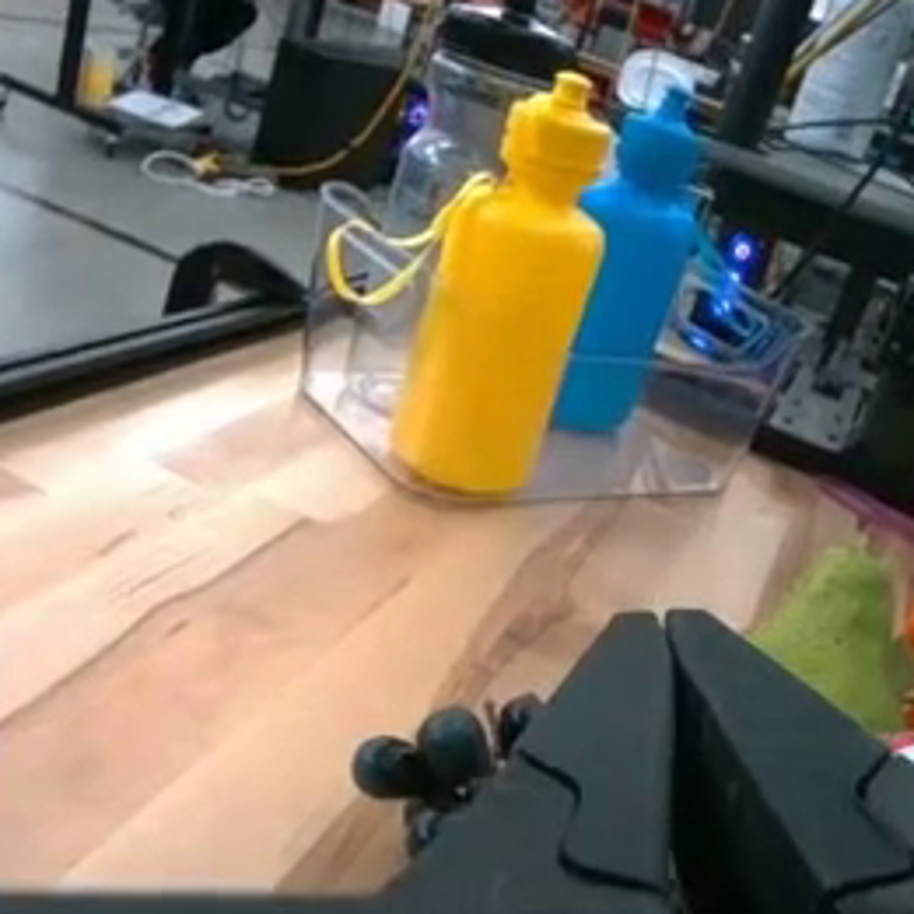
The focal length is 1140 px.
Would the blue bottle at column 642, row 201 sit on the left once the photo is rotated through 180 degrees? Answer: yes
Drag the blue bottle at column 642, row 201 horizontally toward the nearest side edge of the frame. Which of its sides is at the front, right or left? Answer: right
